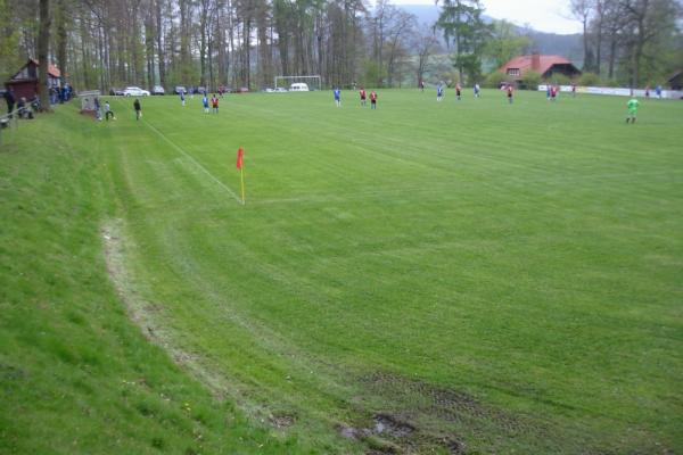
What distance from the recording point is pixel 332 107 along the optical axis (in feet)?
183

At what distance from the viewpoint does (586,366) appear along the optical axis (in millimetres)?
9242

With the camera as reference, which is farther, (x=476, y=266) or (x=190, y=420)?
(x=476, y=266)

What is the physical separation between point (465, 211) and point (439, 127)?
2059cm

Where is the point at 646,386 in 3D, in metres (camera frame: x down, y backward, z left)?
(2.23, -8.72, -4.27)

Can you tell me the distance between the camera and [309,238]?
1566 cm

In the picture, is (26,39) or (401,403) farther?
(26,39)

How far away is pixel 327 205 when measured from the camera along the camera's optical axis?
1886 centimetres

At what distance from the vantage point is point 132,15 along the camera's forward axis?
60406 millimetres

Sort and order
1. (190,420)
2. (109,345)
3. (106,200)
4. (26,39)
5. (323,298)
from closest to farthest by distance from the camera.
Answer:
(190,420) < (109,345) < (323,298) < (106,200) < (26,39)

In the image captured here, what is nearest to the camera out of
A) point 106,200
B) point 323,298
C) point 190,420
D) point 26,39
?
point 190,420

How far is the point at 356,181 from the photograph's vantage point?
22.2 m

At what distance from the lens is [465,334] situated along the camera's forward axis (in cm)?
1028

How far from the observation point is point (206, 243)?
50.4ft

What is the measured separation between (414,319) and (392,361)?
1547 millimetres

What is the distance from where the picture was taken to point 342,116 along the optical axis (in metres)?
46.1

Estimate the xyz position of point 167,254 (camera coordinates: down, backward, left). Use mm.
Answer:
(633, -14695, 4107)

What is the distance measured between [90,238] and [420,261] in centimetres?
804

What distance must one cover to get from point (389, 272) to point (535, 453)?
6.14 metres

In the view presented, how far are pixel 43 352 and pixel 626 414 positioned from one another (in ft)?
25.2

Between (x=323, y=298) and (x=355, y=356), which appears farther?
(x=323, y=298)

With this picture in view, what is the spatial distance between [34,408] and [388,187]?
15.7 meters

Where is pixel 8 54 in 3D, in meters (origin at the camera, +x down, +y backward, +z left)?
(-7.60, -27.19, 14.57)
